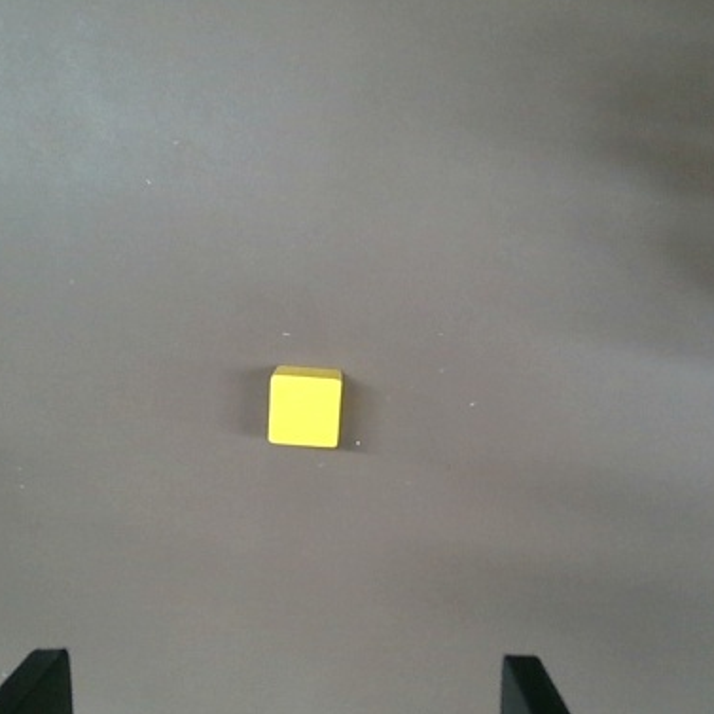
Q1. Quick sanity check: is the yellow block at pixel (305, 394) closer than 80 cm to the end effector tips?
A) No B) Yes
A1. B)

